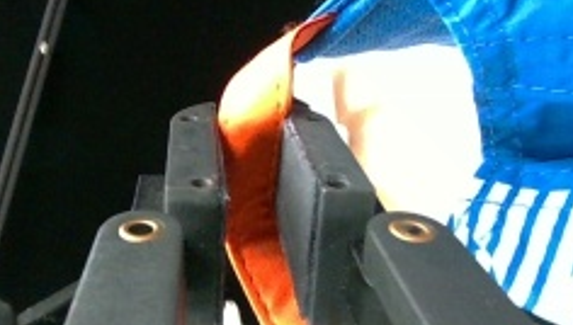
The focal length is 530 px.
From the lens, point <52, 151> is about 121.6 centimetres away.
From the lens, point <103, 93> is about 127.9 centimetres away.
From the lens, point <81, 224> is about 126.4 centimetres away.
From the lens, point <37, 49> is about 116.3 centimetres away.
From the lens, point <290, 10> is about 157.1 centimetres away.
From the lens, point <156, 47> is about 135.3 centimetres away.
